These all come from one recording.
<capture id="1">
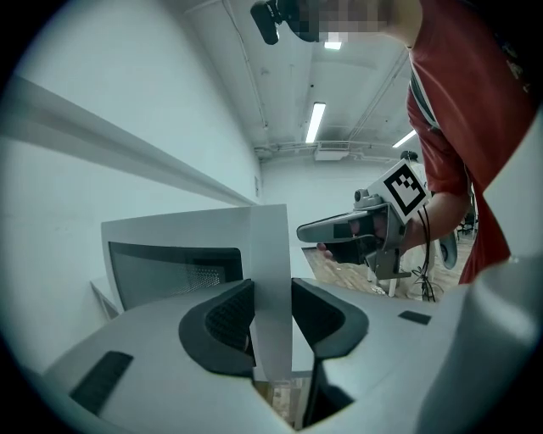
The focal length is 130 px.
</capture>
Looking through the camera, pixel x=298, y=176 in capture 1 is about 4.0 m away.
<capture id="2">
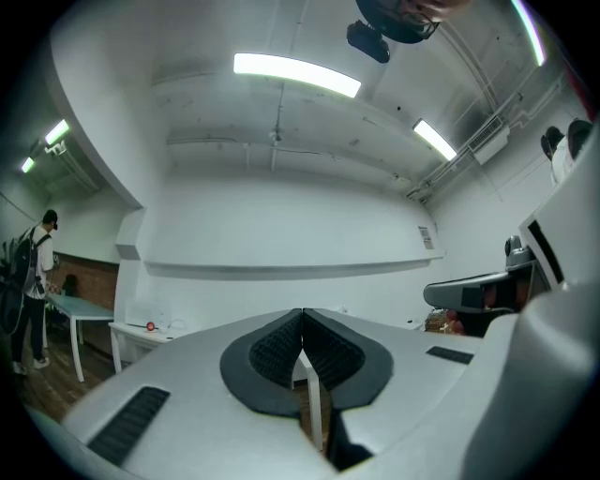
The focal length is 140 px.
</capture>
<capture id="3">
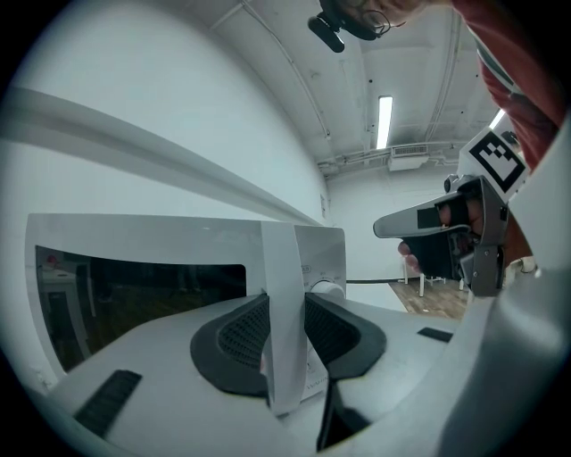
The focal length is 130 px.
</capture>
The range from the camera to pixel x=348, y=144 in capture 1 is 3.1 m.
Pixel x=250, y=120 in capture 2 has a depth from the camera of 1.5 m.
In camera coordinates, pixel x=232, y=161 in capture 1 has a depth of 1.8 m.
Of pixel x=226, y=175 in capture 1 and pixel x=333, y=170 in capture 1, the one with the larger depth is pixel x=333, y=170 in capture 1.
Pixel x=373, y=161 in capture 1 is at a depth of 3.7 m.
